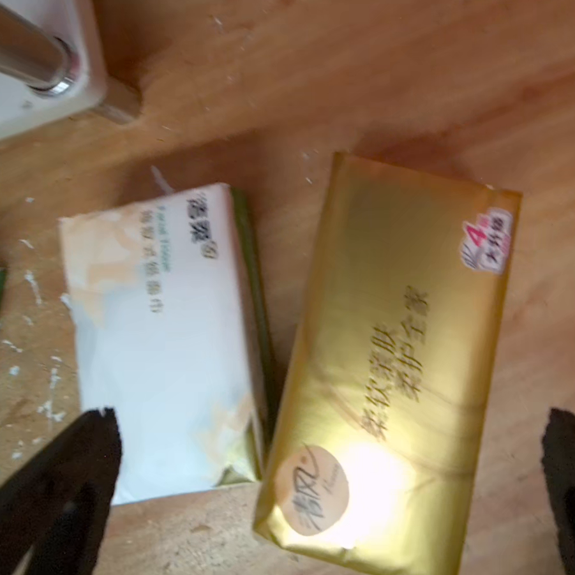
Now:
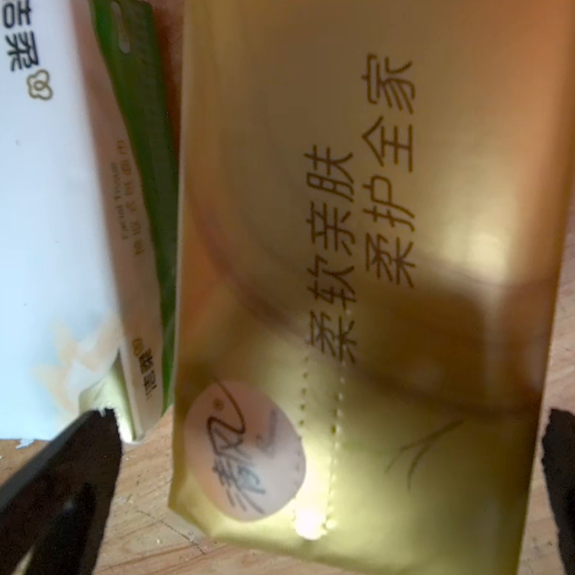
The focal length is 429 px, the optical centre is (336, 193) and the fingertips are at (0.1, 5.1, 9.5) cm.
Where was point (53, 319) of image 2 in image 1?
[210, 397]
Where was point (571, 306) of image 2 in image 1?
[502, 419]
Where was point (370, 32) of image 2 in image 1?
[410, 276]
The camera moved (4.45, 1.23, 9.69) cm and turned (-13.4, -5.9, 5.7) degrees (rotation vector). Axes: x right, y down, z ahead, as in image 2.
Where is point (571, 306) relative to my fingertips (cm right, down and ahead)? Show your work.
In image 1: (502, 419)
Lens distortion: small, but non-square pixels can throw off triangulation
Depth ~ 15.0 cm
Right of the camera ~ 8.2 cm
Down from the camera ~ 3.7 cm
From the fingertips = (right, down, depth) - fingertips = (8.2, 3.7, 15.0) - (0.1, 5.1, 9.5) = (8.1, -1.4, 5.5) cm
Is that point where the fingertips would close? no
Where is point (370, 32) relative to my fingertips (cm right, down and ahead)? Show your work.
In image 1: (410, 276)
Lens distortion: small, but non-square pixels can throw off triangulation
Depth ~ 8.2 cm
Right of the camera ~ 0.7 cm
Down from the camera ~ -2.9 cm
From the fingertips = (right, down, depth) - fingertips = (0.7, -2.9, 8.2) - (0.1, 5.1, 9.5) = (0.6, -8.0, -1.3) cm
Is that point where the fingertips would close? no
